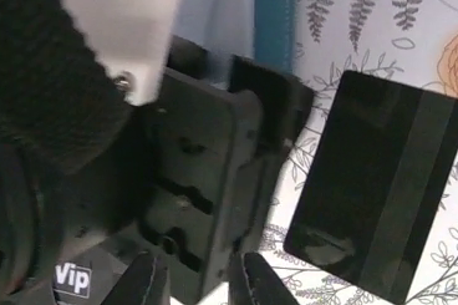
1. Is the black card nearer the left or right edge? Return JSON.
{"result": "right"}
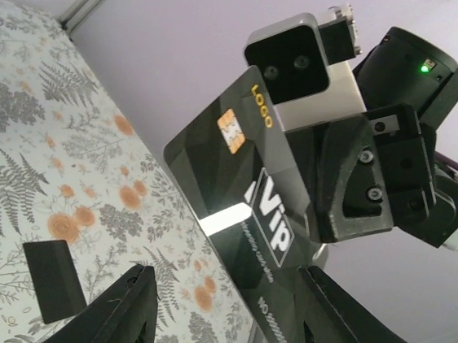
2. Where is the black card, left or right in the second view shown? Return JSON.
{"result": "left"}
